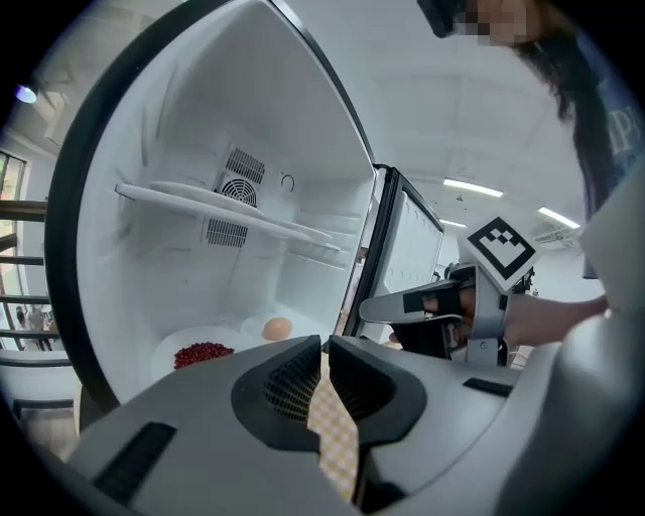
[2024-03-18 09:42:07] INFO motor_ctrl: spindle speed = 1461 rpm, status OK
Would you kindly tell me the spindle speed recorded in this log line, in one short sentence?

The recorded spindle speed is 1461 rpm.

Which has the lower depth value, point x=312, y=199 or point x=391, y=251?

point x=391, y=251

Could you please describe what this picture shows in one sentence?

A gripper is in front of an open small fridge holding a dish of small red items and an egg-shaped item, while a person on the right holds another device with a patterned marker.

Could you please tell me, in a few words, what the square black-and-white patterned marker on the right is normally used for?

Helping cameras track position

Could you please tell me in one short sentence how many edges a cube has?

A cube has 12 edges.

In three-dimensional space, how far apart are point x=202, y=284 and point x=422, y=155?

415.9 cm

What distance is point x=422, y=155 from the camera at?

266.1 cm

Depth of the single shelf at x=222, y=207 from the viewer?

11.9 cm

